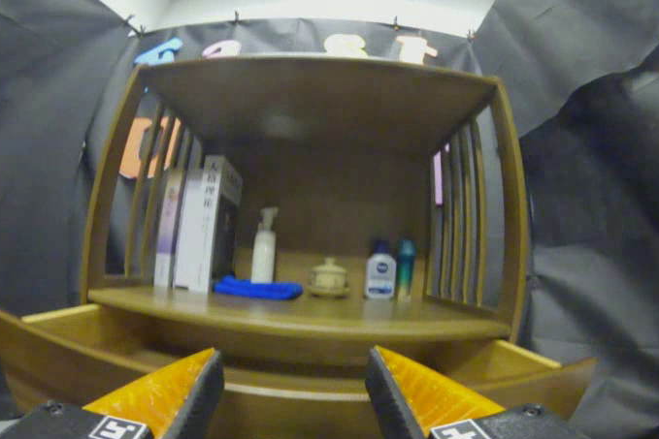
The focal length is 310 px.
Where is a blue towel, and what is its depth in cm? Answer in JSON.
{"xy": [272, 291], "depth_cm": 51.6}
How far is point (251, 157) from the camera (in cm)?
70.2
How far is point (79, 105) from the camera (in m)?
0.916
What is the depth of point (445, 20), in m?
1.143
